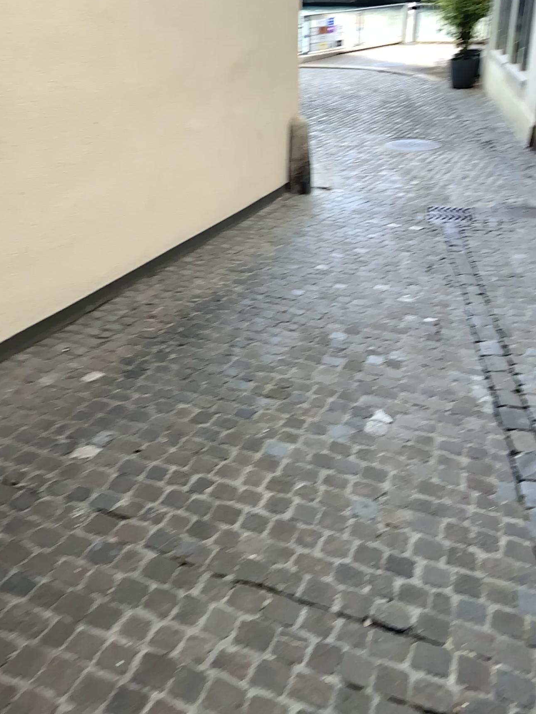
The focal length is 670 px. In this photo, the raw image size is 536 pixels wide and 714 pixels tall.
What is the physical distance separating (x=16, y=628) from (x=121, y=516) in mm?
497

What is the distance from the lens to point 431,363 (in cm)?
334

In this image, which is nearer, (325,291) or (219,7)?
(325,291)

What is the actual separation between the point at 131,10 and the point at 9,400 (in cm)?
229

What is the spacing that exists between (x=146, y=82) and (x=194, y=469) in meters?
2.57

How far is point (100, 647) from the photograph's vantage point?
1766mm

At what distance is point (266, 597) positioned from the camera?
193 centimetres

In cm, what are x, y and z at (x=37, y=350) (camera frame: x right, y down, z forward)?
(-114, -3, 330)

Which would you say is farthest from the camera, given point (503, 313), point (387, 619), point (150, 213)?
point (150, 213)

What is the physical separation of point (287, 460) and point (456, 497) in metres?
0.63

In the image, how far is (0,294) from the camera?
3.12m

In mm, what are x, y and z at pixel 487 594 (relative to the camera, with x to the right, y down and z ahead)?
(641, 692, 1972)

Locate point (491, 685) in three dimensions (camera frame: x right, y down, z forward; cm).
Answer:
(56, 82, 170)

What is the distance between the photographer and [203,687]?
1.66 meters

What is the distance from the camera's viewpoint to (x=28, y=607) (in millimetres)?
1891

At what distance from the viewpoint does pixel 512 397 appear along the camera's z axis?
303cm

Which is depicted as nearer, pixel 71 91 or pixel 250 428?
pixel 250 428

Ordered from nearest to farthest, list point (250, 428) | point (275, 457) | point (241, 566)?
point (241, 566) → point (275, 457) → point (250, 428)

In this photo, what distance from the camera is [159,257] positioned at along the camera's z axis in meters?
4.58

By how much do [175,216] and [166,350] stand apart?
1540mm

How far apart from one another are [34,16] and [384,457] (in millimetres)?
2492

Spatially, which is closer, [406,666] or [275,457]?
[406,666]

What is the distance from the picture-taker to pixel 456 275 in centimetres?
452
